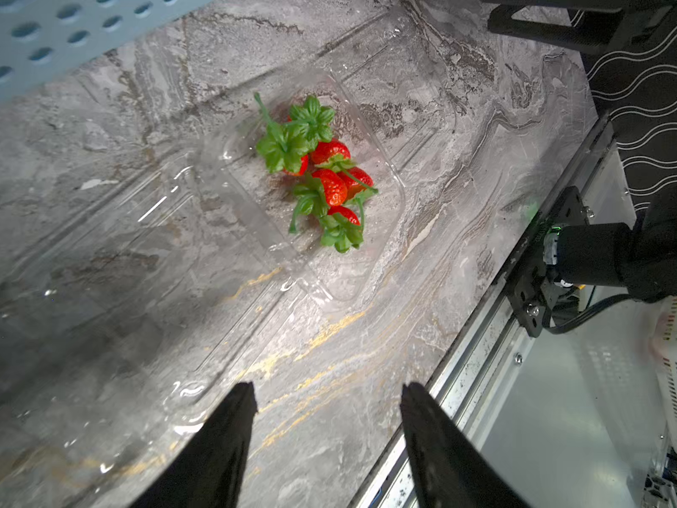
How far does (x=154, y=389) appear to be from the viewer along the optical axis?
14.3 cm

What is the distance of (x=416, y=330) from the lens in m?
0.239

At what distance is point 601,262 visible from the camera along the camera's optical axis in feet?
0.961

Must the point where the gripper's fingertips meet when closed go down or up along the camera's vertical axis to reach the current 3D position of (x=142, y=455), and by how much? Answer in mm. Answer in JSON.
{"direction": "down", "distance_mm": 46}

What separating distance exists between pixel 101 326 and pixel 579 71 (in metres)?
0.621

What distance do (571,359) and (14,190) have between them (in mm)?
526

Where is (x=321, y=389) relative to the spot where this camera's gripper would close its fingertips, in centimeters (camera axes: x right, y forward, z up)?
(-0.9, 9.6, -3.7)

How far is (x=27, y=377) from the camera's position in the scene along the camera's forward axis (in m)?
0.119

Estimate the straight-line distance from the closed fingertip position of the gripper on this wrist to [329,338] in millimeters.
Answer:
99

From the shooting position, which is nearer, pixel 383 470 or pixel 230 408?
pixel 230 408

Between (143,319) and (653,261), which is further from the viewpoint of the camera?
(653,261)

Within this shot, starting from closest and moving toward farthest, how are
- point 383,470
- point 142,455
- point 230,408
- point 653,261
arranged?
point 230,408 → point 142,455 → point 383,470 → point 653,261

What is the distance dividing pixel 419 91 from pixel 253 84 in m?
0.146

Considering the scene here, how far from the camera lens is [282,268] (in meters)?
0.178

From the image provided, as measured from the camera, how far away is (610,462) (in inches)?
17.13

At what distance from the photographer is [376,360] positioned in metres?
0.216

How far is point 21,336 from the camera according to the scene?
11.8 cm

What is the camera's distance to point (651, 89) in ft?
1.403

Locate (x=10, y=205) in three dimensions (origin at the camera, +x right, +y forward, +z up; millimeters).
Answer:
(-139, 116, 19)

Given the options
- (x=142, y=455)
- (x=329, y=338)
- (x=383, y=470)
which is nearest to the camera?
(x=142, y=455)

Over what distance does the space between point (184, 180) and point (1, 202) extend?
70 millimetres

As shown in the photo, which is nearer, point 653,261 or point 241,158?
point 241,158

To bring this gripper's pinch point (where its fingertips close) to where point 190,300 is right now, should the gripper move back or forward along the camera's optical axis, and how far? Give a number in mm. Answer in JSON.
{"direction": "forward", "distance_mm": 54}

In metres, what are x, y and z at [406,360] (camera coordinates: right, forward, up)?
(0.054, 0.232, -0.079)

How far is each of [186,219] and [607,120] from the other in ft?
2.134

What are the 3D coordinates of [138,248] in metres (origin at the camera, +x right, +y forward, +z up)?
(-0.100, 0.139, 0.003)

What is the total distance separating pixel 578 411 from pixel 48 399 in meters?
0.526
